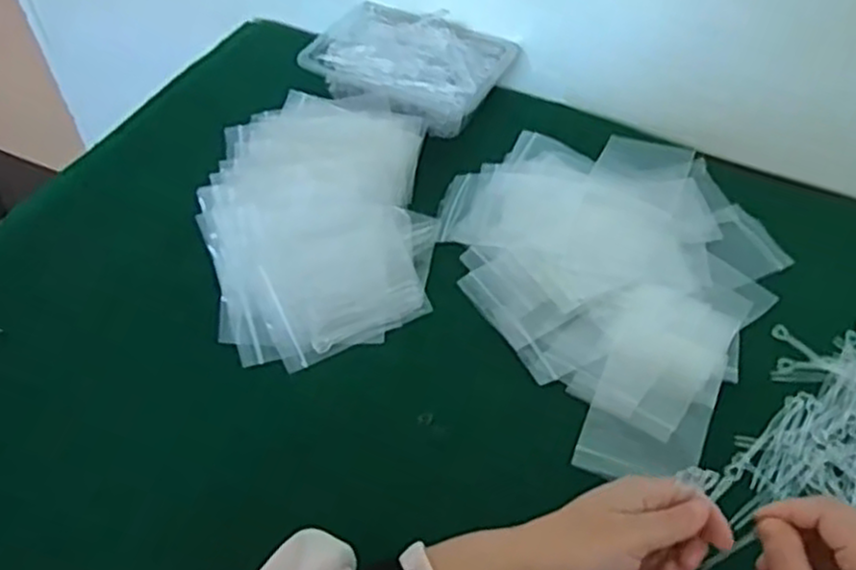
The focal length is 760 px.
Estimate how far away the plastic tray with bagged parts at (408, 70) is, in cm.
73.5
